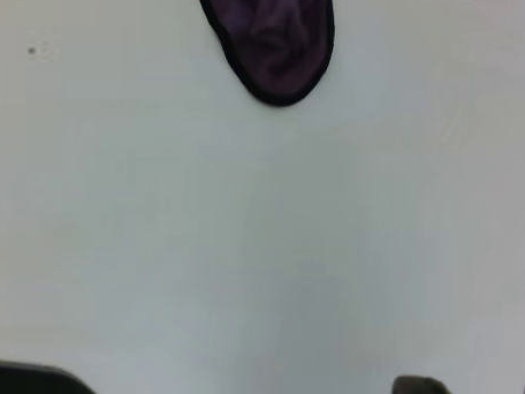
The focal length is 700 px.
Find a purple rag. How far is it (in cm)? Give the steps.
Pixel: (267, 0)
Opposite edges: (213, 28), (333, 28)
Apparent span = 333 - 213 = 120 px
True span ≈ 9.7 cm
Distance = focal length × true span / apparent span = 700 × 9.7 / 120 = 56.6 cm
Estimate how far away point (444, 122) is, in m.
0.546
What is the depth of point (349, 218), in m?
0.515
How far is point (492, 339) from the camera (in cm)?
48.5
